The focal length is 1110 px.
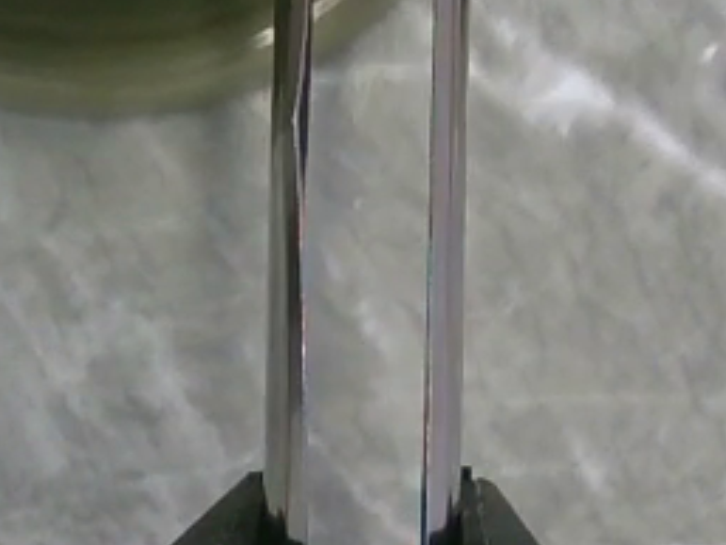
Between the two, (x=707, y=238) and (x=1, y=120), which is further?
(x=707, y=238)

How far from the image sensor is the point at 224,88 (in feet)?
0.71

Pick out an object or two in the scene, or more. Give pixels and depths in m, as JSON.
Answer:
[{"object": "olive tiered stand", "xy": [52, 9], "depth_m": 0.205}]

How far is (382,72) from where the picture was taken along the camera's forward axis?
223 mm

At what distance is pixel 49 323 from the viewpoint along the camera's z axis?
216mm

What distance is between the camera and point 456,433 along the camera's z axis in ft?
0.72

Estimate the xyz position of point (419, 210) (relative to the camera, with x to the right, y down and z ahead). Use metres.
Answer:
(0.011, -0.012, 0.225)

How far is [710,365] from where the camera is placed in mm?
237

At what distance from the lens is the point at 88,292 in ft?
0.71

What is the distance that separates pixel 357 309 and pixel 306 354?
14mm

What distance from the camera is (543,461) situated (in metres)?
0.23

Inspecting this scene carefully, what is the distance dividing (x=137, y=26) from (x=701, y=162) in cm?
11.7

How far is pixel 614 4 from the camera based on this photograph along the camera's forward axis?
23.0 cm

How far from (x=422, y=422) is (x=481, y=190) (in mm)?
49

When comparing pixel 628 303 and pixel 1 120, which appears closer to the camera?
pixel 1 120

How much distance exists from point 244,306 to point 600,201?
7.6 cm

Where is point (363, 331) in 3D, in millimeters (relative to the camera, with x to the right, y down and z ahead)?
(0, 12, 225)
